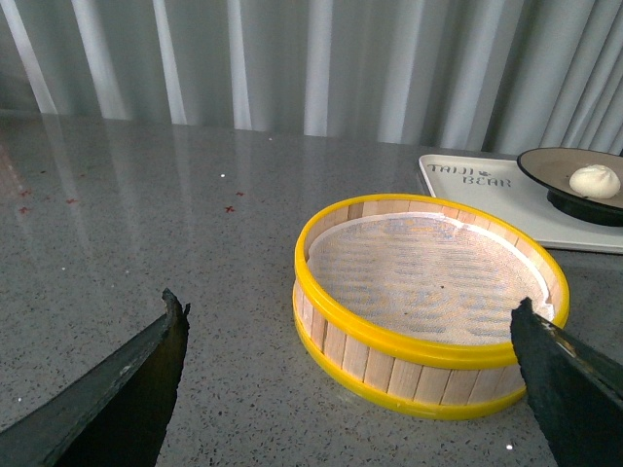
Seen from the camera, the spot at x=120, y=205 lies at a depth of 50.3 centimeters.
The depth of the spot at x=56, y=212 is 48.2 centimeters.
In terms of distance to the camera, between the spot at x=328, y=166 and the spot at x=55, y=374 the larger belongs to the spot at x=328, y=166.
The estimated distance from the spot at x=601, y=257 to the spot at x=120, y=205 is 59.7 centimeters.
